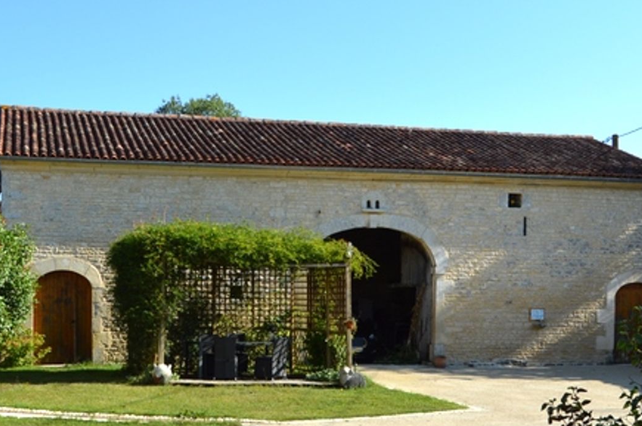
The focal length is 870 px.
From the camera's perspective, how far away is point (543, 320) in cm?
2071

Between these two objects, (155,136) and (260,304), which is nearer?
(260,304)

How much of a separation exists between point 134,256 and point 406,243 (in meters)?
9.81

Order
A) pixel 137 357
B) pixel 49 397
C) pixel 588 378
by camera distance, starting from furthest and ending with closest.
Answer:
pixel 588 378, pixel 137 357, pixel 49 397

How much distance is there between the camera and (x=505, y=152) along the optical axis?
22.0m

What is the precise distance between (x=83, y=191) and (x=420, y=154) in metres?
7.95

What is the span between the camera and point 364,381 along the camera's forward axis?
44.8 ft

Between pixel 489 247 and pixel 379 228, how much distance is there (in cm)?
252

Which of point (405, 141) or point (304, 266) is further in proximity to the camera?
point (405, 141)

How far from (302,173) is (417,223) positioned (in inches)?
115

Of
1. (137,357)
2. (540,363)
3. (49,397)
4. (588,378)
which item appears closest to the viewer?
(49,397)

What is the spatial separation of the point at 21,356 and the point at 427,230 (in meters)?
9.39

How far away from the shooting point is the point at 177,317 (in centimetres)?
1418

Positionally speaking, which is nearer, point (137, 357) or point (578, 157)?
point (137, 357)

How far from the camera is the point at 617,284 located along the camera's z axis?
21098mm

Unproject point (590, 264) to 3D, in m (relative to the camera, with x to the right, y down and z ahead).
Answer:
(6.19, 1.22, 21.06)

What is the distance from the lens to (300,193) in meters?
19.5

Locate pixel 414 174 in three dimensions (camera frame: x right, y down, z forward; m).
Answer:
(2.06, -0.85, 20.12)

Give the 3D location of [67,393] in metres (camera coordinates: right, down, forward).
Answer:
(-3.56, 2.53, 11.87)

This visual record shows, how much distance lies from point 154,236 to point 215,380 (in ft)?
8.17

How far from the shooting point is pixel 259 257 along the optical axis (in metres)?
14.3

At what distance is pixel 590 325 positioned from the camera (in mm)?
21075

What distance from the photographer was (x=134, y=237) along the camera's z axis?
13.9 meters
